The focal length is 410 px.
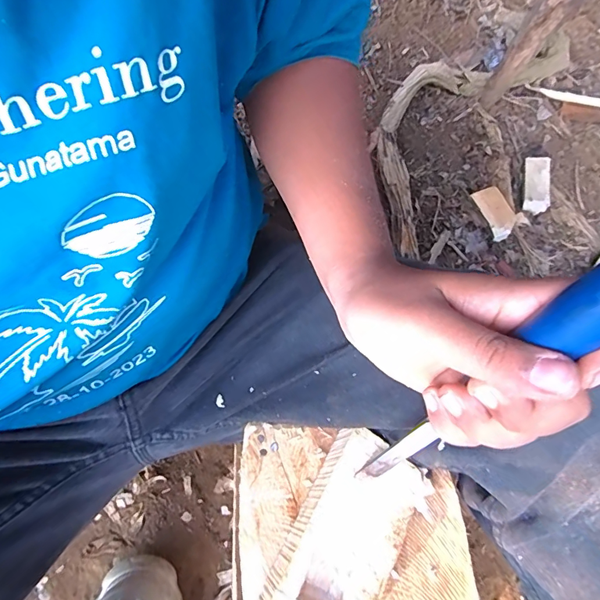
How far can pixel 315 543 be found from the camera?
272 mm

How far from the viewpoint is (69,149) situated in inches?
6.40

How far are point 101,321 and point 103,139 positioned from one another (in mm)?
93

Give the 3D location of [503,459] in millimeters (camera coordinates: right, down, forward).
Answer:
(130, 102, 263)

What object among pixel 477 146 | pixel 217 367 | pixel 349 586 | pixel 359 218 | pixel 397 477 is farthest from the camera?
pixel 477 146

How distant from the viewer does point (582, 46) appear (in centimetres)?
92.7

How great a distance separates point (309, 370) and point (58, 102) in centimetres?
21.6

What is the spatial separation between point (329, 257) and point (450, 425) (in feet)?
0.375

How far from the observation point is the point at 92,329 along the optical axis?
21.2 centimetres

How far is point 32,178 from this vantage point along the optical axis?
0.167 meters

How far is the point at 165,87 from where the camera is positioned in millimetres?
170

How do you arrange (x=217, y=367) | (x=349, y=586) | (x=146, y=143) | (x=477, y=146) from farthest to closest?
(x=477, y=146) > (x=217, y=367) > (x=349, y=586) > (x=146, y=143)

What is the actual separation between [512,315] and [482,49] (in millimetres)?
793

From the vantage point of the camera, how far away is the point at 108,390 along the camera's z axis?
0.866ft

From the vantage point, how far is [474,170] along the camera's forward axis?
73.0cm

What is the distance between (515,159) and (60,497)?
81.9 cm

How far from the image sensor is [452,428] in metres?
0.208

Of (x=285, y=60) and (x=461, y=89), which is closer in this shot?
(x=285, y=60)

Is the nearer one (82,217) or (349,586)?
(82,217)

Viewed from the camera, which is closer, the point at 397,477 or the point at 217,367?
the point at 397,477

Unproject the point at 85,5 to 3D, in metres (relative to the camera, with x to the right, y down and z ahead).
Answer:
(-0.075, -0.102, 0.143)

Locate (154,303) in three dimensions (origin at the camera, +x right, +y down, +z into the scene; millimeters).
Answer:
(-85, 2, 241)
